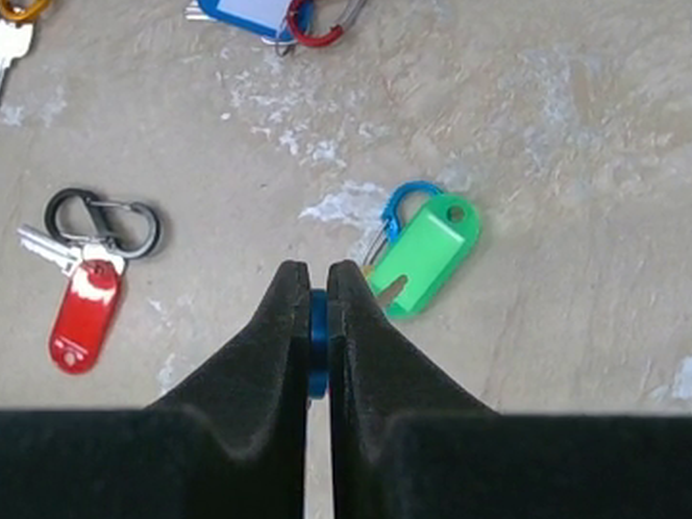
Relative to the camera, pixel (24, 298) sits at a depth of 12.3 inches.
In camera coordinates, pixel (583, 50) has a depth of 10.0 inches.
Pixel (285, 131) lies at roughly 11.1 inches from the camera.
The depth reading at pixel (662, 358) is 10.0 inches.
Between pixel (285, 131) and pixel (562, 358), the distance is 5.0 inches.
